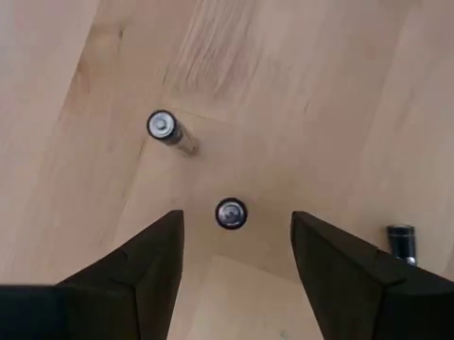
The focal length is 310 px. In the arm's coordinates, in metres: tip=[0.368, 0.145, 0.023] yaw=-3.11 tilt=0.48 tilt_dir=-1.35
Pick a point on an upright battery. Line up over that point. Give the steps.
Upright battery: pixel (231, 214)
Spot straight below the gripper: (242, 226)
Offset right in the picture: about -0.003 m
Offset up in the picture: about 0.005 m
Picture right, in the arm's axes = (cos(yaw), sin(yaw)) = (cos(-3.11), sin(-3.11)) = (-1.000, -0.032)
Picture up, in the arm's axes = (-sin(yaw), cos(yaw)) = (0.032, -1.000)
Move = offset right * picture right + offset up * picture up = -0.003 * (-1.000, -0.032) + 0.005 * (0.032, -1.000) = (0.003, -0.005) m
New position = tip + move = (0.368, 0.145) + (0.003, -0.005) = (0.371, 0.140) m
Length of the move = sqrt(0.003^2 + (-0.005)^2) = 0.006 m
Lined up already (within 0.02 m)? 0.006 < 0.02, so yes
